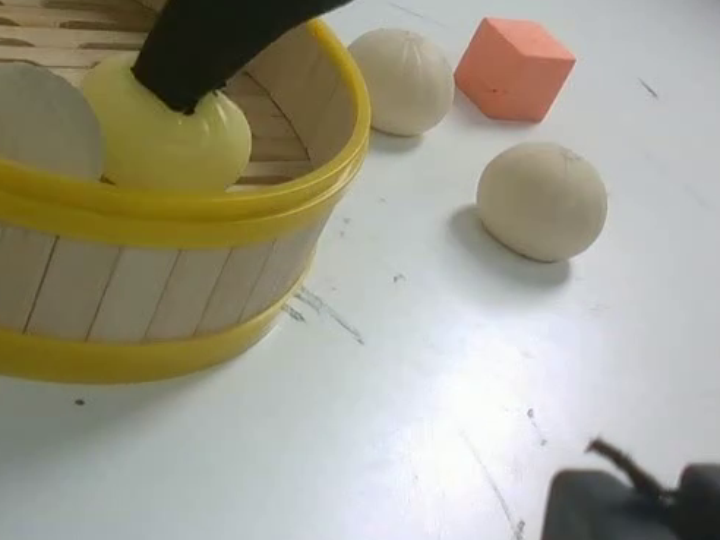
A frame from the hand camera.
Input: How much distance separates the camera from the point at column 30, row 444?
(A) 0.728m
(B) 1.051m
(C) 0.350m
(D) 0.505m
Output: C
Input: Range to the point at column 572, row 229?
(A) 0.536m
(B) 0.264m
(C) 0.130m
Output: A
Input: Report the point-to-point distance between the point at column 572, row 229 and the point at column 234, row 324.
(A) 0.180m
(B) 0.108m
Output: A
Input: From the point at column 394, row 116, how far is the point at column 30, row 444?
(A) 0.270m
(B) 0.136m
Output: A
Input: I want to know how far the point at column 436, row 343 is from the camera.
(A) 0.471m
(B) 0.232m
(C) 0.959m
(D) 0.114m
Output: A
